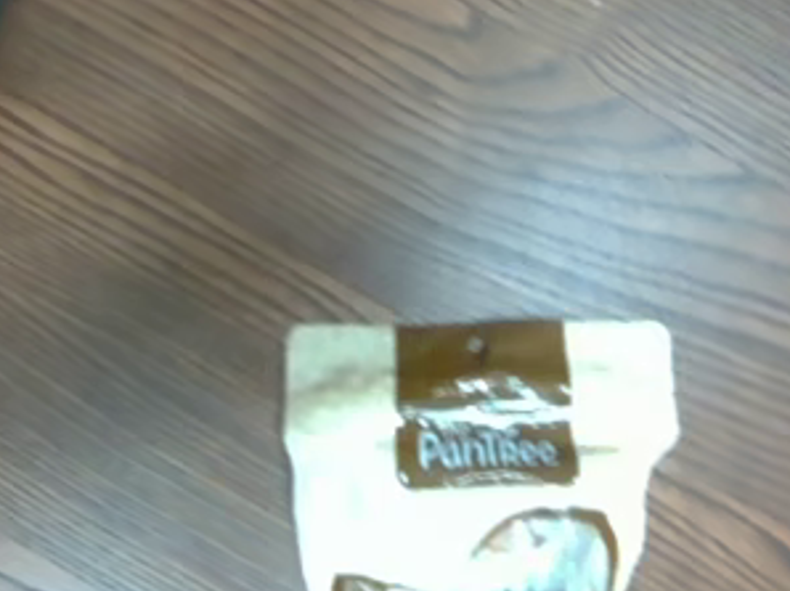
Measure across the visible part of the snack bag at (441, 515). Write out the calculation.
Physical size ≈ 14.6 cm
Edges: (295, 515), (642, 515)
Apparent size = 642 - 295 = 347 px
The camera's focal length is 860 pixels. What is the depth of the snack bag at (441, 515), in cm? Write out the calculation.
Distance = focal length · physical size / apparent size = 860 · 14.6 / 347 = 36.2 cm
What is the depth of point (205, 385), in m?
0.357
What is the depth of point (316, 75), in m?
0.352
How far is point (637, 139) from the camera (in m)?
0.356
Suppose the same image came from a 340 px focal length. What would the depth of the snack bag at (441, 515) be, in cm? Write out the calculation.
Distance = focal length · physical size / apparent size = 340 · 14.6 / 347 = 14.3 cm
